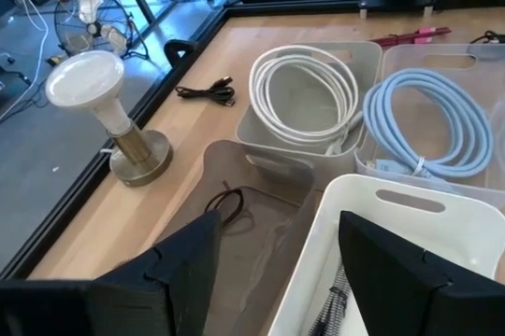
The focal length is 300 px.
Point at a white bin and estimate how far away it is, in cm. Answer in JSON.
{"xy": [460, 230], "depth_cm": 26.2}
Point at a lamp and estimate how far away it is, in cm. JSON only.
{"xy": [84, 82], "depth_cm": 34.8}
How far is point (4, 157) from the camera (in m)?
2.234
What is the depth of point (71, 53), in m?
2.394
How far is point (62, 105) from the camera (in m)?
0.339
